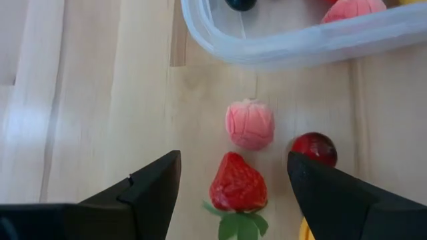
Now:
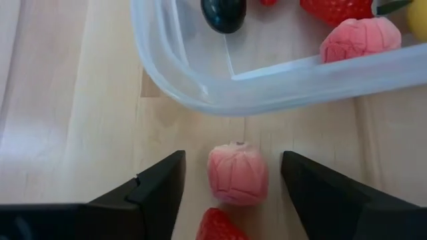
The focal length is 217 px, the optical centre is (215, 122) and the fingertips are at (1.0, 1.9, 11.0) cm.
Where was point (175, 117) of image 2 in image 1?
[199, 83]
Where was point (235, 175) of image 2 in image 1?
[248, 121]
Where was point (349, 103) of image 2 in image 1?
[344, 68]
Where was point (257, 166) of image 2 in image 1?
[265, 114]
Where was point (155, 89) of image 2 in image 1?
[181, 59]
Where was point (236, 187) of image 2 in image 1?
[248, 130]
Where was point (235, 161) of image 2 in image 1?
[248, 110]
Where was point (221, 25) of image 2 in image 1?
[237, 3]
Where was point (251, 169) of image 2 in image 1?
[261, 116]
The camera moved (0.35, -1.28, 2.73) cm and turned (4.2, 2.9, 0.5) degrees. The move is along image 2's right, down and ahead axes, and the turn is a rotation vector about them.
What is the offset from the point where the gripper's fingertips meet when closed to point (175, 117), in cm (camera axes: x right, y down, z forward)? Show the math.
Match in image 1: (199, 83)
Lens distortion: small
Corrected for the turn = (199, 83) rotated by (-4.2, -2.9, -0.5) degrees = (188, 99)
Shift in y = 99 - 117 = -18 px
Pixels from centre = 99 - 122 = -23 px
Depth = (focal length × move down - pixels from centre × move ahead) / shift = (217 × (-1.28) - (-23) × 2.73) / (-18) = (-277.76 - (-62.79)) / (-18) = -214.97 / (-18) = 11.9 cm
Right of the camera = (x - centre x) × depth / focal length = (175 - 215) × 11.9 / 217 = -2.2 cm
Down from the camera = (y - centre y) × depth / focal length = (117 - 122) × 11.9 / 217 = -0.3 cm
Offset = (right, down, depth) - fingertips = (-2.2, -0.3, 11.9) - (1.0, 1.9, 11.0) = (-3.2, -2.2, 0.9) cm
Would closing now pinch that exact spot? no
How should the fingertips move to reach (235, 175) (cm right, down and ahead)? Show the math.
Match in image 1: (248, 121)
Lens distortion: small
Corrected for the turn = (248, 121) rotated by (-4.2, -2.9, -0.5) degrees = (237, 137)
Shift in y = 137 - 175 = -38 px
Pixels from centre = 137 - 122 = 15 px
Depth = (focal length × move down - pixels from centre × move ahead) / shift = (217 × (-1.28) - 15 × 2.73) / (-38) = (-277.76 - 40.95) / (-38) = -318.71 / (-38) = 8.4 cm
Right of the camera = (x - centre x) × depth / focal length = (235 - 215) × 8.4 / 217 = 0.8 cm
Down from the camera = (y - centre y) × depth / focal length = (175 - 122) × 8.4 / 217 = 2.1 cm
Offset = (right, down, depth) - fingertips = (0.8, 2.1, 8.4) - (1.0, 1.9, 11.0) = (-0.2, 0.2, -2.6) cm
Would closing now pinch that exact spot? yes
